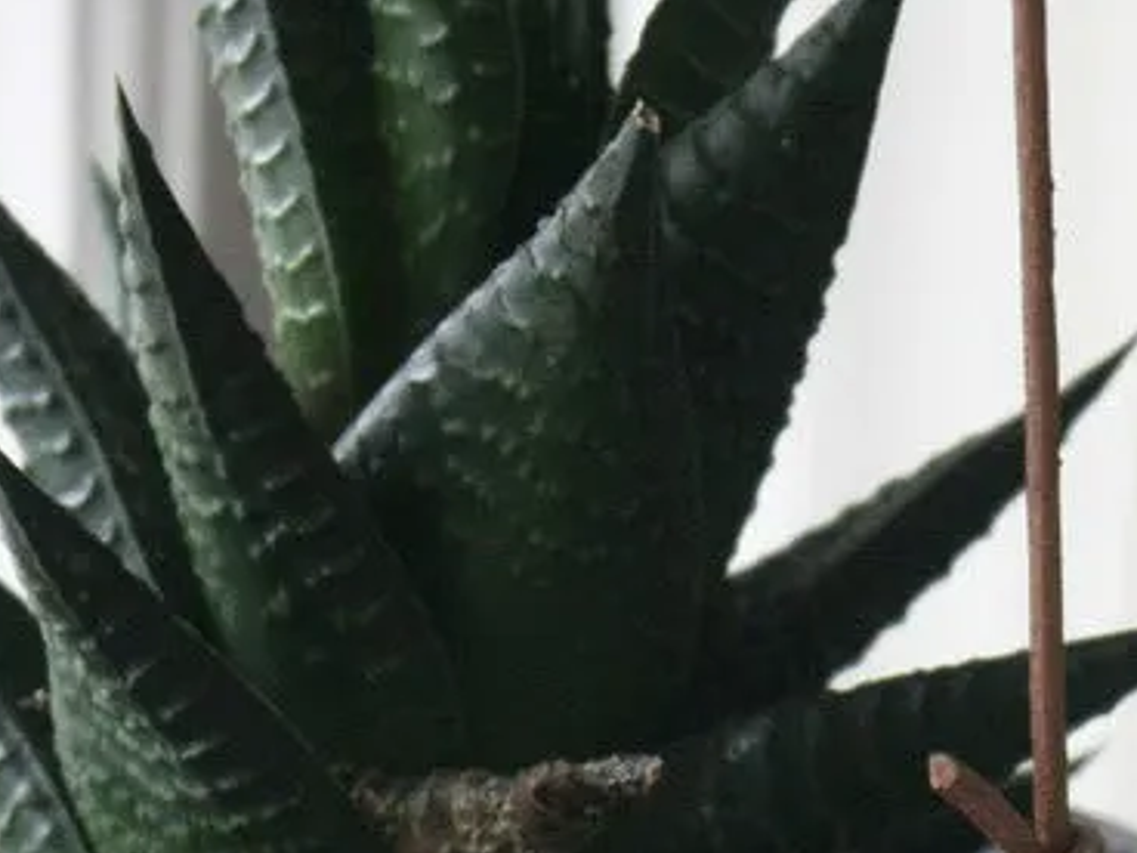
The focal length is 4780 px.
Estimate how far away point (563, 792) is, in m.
0.315
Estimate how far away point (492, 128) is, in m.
0.332
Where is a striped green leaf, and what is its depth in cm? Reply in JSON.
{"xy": [835, 777], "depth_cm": 32.3}
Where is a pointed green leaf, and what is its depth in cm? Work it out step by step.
Location: (276, 508)
Opposite edges: (122, 106), (400, 768)
Size in the image = sqrt((400 - 122)^2 + (768 - 106)^2) = 718 px
Physical size: about 4.7 cm
Depth = focal length * physical size / size in the image = 4780 * 4.7 / 718 = 31.3 cm
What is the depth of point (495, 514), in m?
0.316
